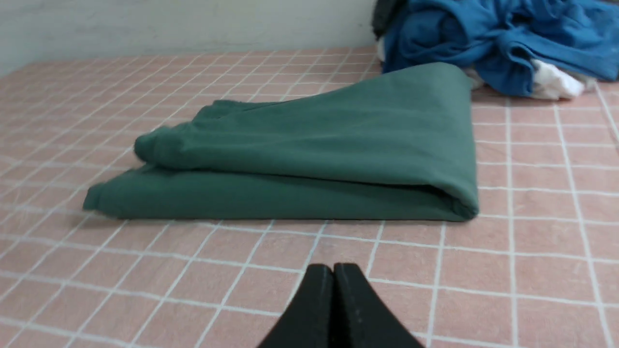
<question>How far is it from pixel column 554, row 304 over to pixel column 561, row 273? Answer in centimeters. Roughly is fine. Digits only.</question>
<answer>3</answer>
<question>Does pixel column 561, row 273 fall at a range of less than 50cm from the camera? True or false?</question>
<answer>True.</answer>
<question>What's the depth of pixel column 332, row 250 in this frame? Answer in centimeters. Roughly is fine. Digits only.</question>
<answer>34</answer>
